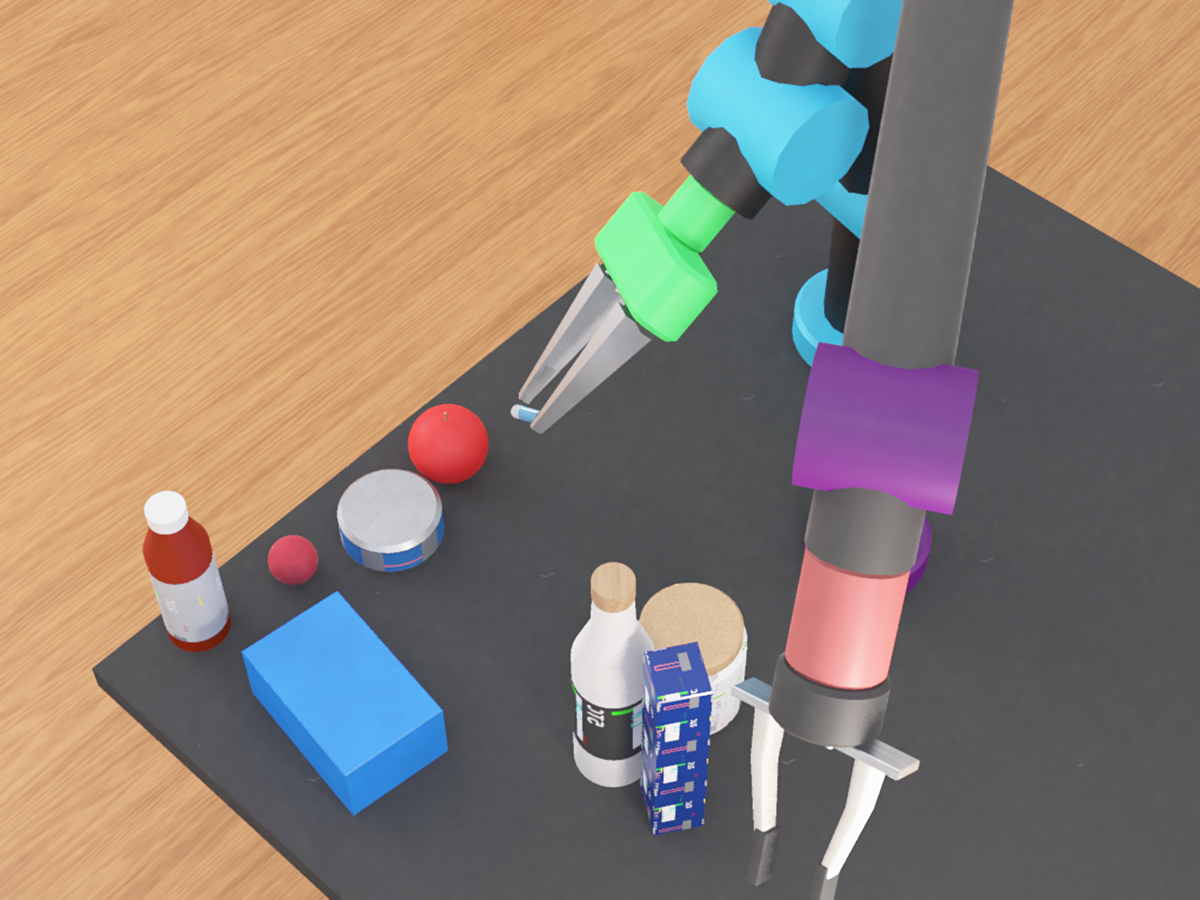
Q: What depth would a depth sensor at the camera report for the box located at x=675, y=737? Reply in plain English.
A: I'd estimate 1.40 meters.
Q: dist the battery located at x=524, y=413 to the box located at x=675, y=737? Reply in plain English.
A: Roughly 0.30 meters in a straight line.
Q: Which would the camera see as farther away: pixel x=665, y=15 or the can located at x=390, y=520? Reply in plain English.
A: That's pixel x=665, y=15.
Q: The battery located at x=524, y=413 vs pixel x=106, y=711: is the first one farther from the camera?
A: no
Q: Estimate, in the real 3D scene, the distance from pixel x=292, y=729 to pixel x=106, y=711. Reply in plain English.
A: ~0.87 meters
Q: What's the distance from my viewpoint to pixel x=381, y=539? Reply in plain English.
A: Close to 1.63 meters.
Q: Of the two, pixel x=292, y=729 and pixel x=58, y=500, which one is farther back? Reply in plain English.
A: Pixel x=58, y=500 is further away.
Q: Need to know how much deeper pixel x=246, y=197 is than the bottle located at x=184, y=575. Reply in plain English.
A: Pixel x=246, y=197 is farther by 1.32 meters.
